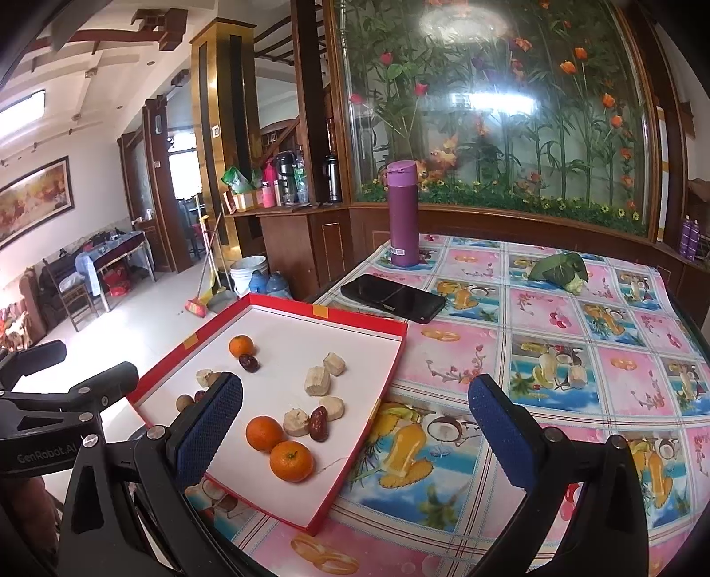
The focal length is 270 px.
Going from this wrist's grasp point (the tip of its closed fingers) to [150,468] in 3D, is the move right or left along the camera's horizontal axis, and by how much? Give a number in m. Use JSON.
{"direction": "left", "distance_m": 0.054}

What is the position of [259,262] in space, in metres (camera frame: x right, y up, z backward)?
(-0.701, 0.256, -1.963)

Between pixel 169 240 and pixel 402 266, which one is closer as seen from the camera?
pixel 402 266

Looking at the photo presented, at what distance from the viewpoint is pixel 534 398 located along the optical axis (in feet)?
0.749

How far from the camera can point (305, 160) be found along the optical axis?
1.477 m

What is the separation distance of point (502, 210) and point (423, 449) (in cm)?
127.7

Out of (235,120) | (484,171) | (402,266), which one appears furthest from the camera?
(235,120)

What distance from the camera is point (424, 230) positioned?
4.387 ft

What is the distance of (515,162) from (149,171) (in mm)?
3874

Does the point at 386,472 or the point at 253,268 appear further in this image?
the point at 253,268

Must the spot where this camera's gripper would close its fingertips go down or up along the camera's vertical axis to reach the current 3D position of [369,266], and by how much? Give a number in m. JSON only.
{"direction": "up", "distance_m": 0.098}

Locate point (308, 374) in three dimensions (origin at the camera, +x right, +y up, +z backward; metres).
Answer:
(-0.045, -0.079, -0.269)

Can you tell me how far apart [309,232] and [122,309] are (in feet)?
8.487

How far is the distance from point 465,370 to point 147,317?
279.0 centimetres

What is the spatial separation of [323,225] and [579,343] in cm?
142.7

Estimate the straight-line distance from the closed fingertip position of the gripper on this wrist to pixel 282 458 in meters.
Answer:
0.111

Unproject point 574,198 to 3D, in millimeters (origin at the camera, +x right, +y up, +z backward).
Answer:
(1108, 489, -959)

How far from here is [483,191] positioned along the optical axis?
3.941 ft

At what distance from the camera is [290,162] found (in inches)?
66.02

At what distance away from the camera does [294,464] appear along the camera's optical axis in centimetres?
17.3

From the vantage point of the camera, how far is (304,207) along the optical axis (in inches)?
61.44

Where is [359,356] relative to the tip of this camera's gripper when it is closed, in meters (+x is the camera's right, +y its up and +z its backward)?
(0.007, -0.034, -0.188)

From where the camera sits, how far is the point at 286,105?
4.277 m

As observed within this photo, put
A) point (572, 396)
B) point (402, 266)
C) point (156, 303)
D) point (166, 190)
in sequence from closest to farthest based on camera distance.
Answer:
point (572, 396) → point (402, 266) → point (156, 303) → point (166, 190)

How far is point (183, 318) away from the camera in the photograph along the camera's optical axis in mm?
2015

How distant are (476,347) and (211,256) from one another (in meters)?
2.334

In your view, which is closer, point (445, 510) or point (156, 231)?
point (445, 510)
